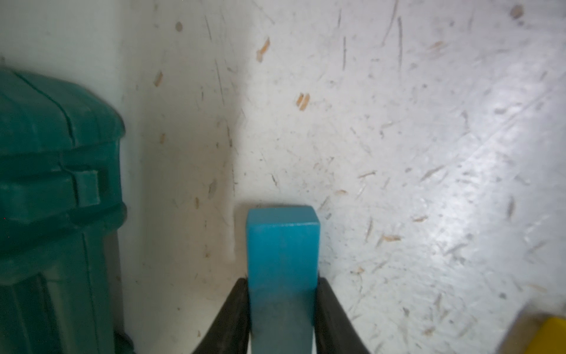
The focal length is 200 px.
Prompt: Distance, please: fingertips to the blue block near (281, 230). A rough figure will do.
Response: 4 centimeters

